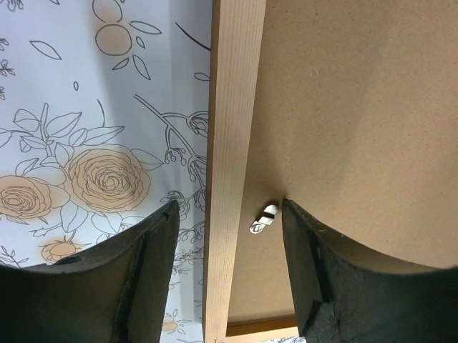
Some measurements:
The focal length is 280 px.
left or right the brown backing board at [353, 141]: right
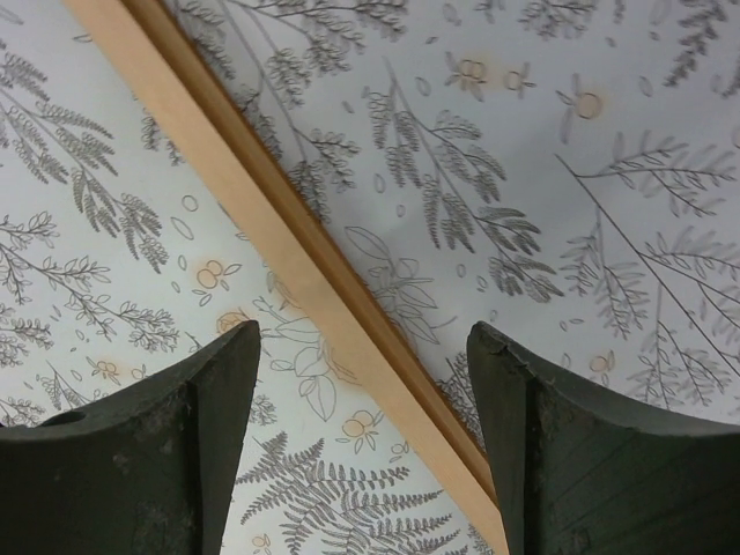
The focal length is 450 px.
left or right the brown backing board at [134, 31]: left
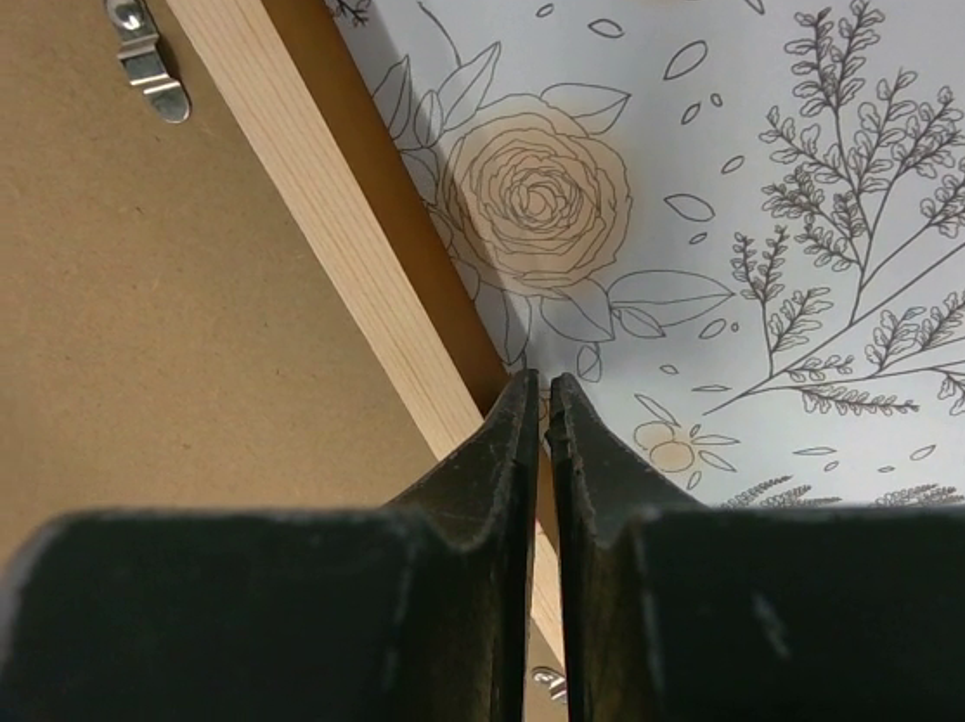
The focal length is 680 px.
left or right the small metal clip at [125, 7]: left
